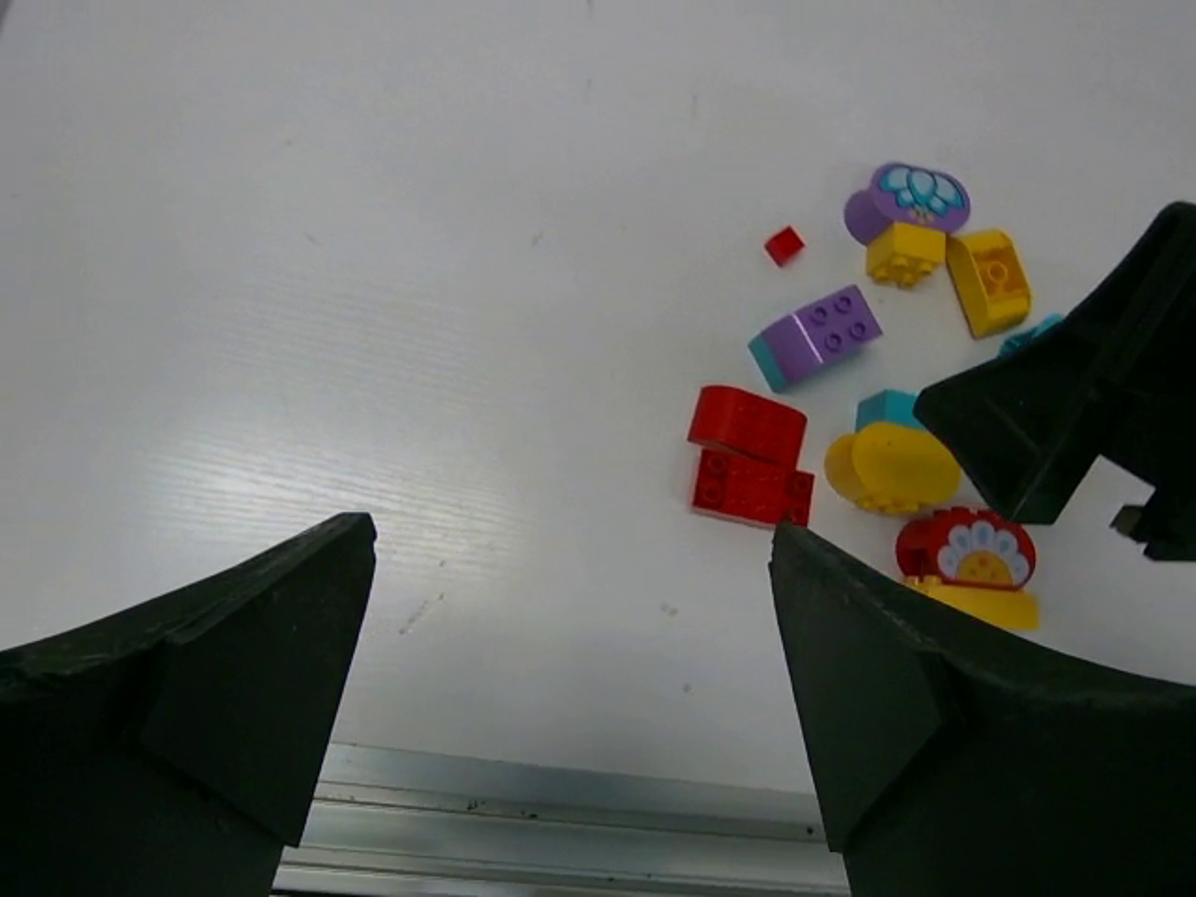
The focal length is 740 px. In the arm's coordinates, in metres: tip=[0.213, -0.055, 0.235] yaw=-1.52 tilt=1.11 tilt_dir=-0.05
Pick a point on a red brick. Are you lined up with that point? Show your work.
Red brick: pixel (750, 453)
Where the gripper would land if lowered vertically: (496, 585)
Offset right in the image: about 0.129 m
Offset up in the image: about 0.070 m
Image right, in the arm's axes = (cos(yaw), sin(yaw)) = (cos(-1.52), sin(-1.52)) = (0.051, -0.999)
Image up, in the arm's axes = (-sin(yaw), cos(yaw)) = (0.999, 0.051)
Move = offset right * image right + offset up * image up = 0.129 * (0.051, -0.999) + 0.070 * (0.999, 0.051) = (0.077, -0.125) m
Target = tip + move = (0.213, -0.055) + (0.077, -0.125) = (0.290, -0.180) m
Length of the move = sqrt(0.077^2 + (-0.125)^2) = 0.147 m
Lined up (within 0.02 m)? 0.147 >= 0.02, so no
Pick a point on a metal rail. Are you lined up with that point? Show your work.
Metal rail: pixel (541, 813)
Where the gripper would land if lowered vertically: (496, 585)
Offset right in the image: about 0.026 m
Offset up in the image: about -0.109 m
Image right, in the arm's axes = (cos(yaw), sin(yaw)) = (cos(-1.52), sin(-1.52)) = (0.051, -0.999)
Image up, in the arm's axes = (-sin(yaw), cos(yaw)) = (0.999, 0.051)
Move = offset right * image right + offset up * image up = 0.026 * (0.051, -0.999) + (-0.109) * (0.999, 0.051) = (-0.108, -0.032) m
Target = tip + move = (0.213, -0.055) + (-0.108, -0.032) = (0.105, -0.087) m
Length of the move = sqrt((-0.108)^2 + (-0.032)^2) = 0.113 m
Lined up (within 0.02 m)? 0.113 >= 0.02, so no
